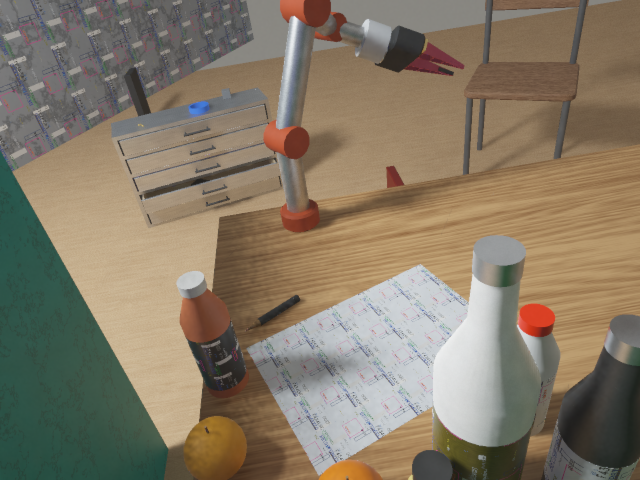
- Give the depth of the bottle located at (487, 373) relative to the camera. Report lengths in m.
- Depth: 0.322 m.
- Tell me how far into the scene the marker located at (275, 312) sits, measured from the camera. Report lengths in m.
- About 0.695 m from the camera.
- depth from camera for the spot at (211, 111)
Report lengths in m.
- Maybe 2.211 m.
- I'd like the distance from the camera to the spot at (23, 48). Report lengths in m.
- Close to 3.135 m.
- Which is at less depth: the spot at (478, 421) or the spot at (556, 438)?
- The spot at (478, 421) sits closer.
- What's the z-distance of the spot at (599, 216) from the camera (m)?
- I'd say 0.794 m.
